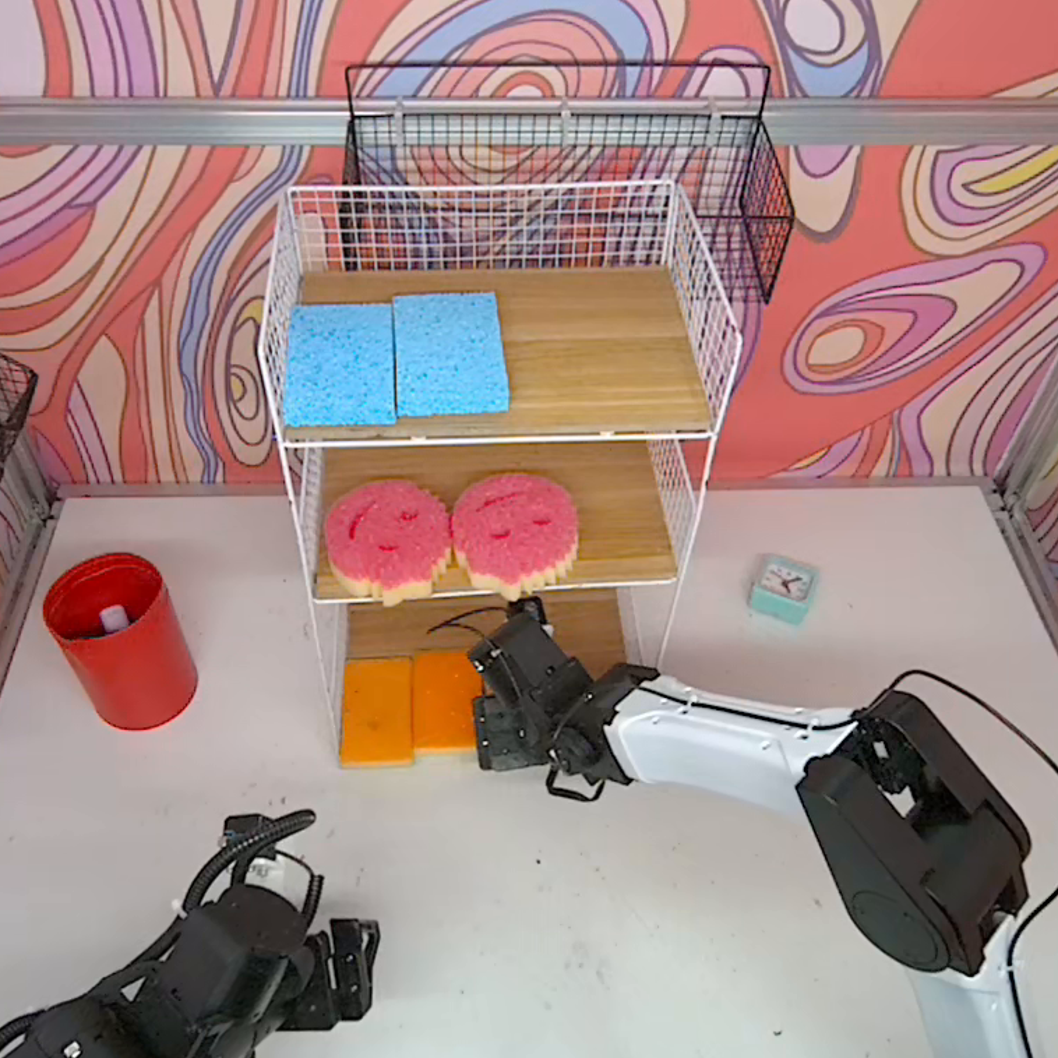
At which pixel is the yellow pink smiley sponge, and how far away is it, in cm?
(514, 532), 80.6 cm
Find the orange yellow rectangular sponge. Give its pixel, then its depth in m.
(377, 698), 1.004 m
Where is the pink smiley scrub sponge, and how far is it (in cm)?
(387, 535), 80.6 cm
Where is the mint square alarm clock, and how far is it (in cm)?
(780, 585), 112.2 cm
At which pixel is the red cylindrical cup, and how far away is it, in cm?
(115, 613), 100.5 cm
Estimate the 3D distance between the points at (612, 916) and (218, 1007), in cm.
41.9
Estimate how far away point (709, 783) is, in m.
0.660
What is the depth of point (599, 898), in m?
0.915
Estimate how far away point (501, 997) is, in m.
0.861
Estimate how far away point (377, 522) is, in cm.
81.3
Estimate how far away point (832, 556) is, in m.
1.158
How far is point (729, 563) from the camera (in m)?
1.162
